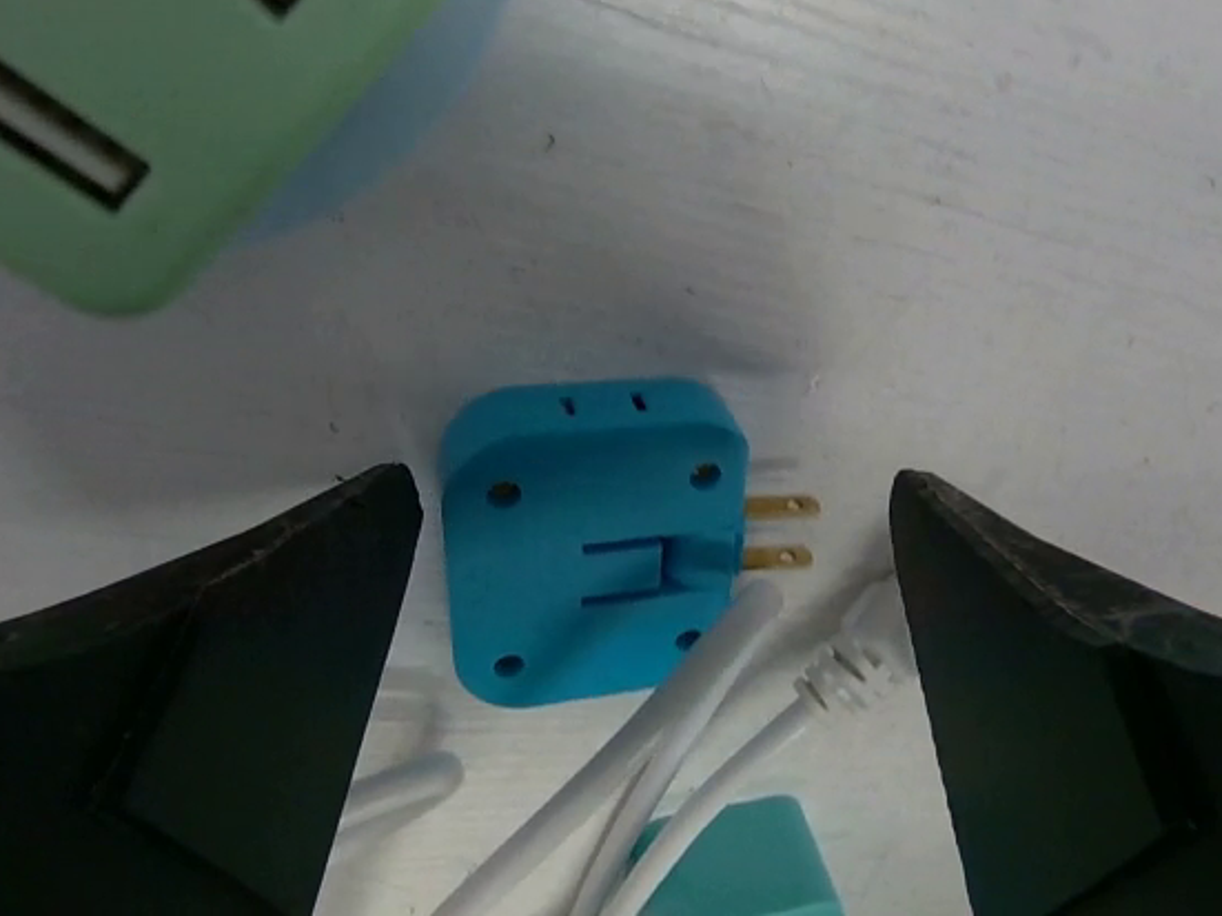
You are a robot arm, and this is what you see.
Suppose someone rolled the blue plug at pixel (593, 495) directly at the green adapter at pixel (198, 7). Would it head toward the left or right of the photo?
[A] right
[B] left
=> B
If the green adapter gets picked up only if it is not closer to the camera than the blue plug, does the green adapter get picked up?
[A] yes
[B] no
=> B
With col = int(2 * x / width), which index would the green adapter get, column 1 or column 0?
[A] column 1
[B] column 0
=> B
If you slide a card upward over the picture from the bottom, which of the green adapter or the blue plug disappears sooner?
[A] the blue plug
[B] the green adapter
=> A
